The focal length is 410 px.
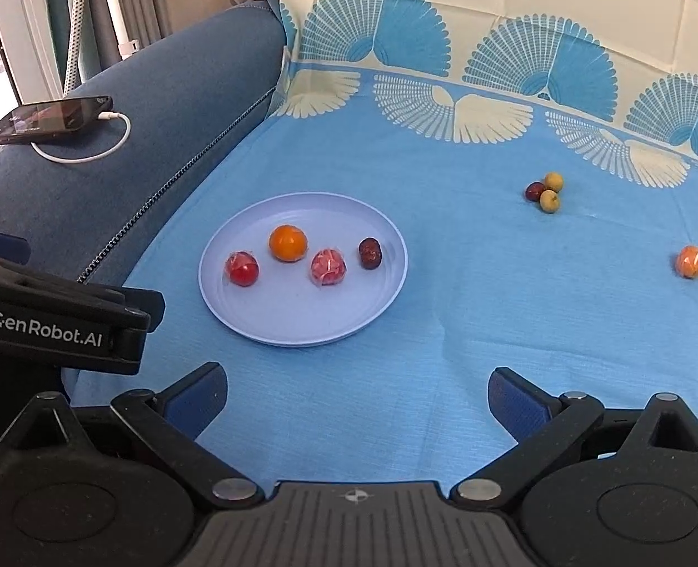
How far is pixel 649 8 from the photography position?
1.442ft

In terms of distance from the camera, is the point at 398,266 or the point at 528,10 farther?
the point at 528,10

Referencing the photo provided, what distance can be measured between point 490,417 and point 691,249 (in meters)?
0.348

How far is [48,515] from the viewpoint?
0.042 m

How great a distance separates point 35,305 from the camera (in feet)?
0.314

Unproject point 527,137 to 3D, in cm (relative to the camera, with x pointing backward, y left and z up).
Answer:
(-58.3, -28.0, 23.0)

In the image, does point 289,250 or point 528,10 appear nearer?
point 289,250

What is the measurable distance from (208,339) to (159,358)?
4.9 cm

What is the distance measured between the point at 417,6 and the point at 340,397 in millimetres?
622

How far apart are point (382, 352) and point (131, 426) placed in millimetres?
286

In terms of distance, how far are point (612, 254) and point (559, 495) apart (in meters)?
0.461

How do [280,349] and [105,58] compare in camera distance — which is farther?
[105,58]

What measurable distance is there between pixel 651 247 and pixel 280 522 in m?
0.540

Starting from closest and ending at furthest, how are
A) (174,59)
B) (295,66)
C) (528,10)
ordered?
(174,59) → (528,10) → (295,66)

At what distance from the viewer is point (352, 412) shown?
314 millimetres

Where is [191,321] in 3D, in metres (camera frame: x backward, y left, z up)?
(-0.370, 0.148, -0.036)

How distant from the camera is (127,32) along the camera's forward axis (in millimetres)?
701

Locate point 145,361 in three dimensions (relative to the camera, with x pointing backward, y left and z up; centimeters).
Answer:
(-34.2, 18.5, -7.2)

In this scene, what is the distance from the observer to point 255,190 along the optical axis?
0.505 metres

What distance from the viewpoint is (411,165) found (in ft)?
1.766

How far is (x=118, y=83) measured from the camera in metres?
0.411

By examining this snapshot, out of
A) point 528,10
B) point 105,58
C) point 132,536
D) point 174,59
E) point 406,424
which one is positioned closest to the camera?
point 132,536

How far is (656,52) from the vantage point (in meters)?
0.481
